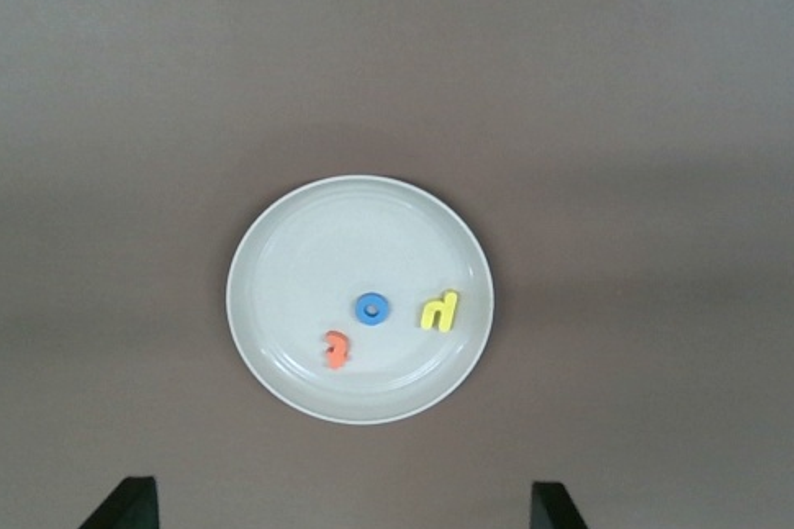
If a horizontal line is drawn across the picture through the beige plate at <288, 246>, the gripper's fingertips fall below it.
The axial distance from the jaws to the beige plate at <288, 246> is 0.32 m.
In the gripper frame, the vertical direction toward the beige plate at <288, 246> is up.
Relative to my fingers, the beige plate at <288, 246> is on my left.
